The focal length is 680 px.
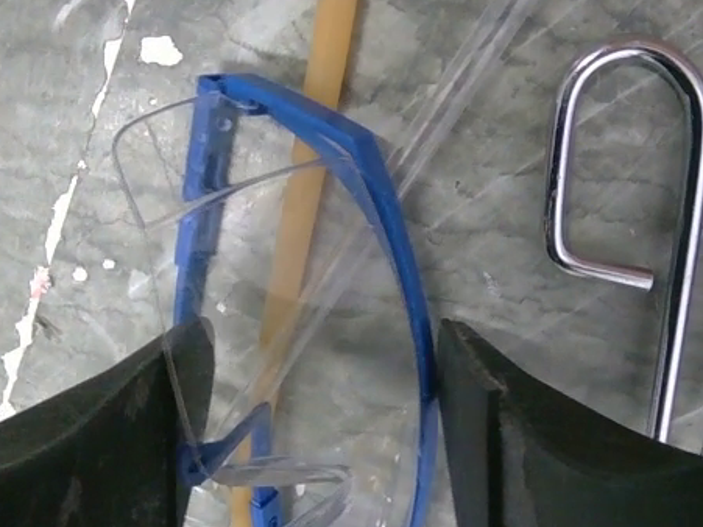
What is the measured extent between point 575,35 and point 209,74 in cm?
7.2

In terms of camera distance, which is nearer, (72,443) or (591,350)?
(72,443)

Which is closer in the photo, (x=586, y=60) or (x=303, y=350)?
(x=586, y=60)

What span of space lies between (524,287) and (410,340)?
0.029 meters

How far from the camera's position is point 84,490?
0.273 feet

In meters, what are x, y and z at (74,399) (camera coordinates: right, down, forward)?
(-0.040, 0.020, 0.099)

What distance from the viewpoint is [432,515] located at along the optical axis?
7.22 inches

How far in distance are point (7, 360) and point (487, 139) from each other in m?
0.138

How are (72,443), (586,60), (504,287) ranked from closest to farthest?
1. (72,443)
2. (586,60)
3. (504,287)

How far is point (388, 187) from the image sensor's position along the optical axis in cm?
13.4

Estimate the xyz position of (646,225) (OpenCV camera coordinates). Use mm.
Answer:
(61, -8, 138)

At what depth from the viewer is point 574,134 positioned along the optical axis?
0.434 ft

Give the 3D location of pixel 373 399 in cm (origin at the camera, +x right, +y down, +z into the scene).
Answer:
(0.5, 3.4, 16.8)

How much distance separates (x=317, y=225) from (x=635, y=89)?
70 millimetres

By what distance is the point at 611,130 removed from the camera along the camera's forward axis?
0.430ft

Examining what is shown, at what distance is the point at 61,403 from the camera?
98mm

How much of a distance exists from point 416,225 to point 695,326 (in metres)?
0.065

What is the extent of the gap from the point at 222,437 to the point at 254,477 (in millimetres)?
17

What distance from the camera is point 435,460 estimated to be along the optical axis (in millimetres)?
174

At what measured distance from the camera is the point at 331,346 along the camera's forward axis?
0.535 ft

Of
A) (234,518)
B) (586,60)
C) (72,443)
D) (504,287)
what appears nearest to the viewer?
(72,443)

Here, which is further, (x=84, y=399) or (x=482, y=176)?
(x=482, y=176)

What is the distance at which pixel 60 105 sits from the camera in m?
0.146
